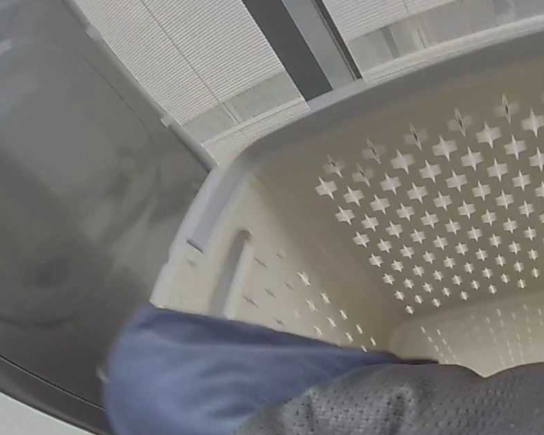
Tell which is farther away: the navy garment located at (179,402) or the spot at (501,316).
A) the navy garment located at (179,402)
B) the spot at (501,316)

B

So how far away from us is the spot at (449,180) in this picture?
A) 6.7 cm
B) 3.2 cm
C) 14.2 cm
D) 30.0 cm

D

What distance separates the spot at (64,387) from the camera?
A) 16.8 cm
B) 8.7 cm
C) 63.4 cm
D) 32.7 cm

D

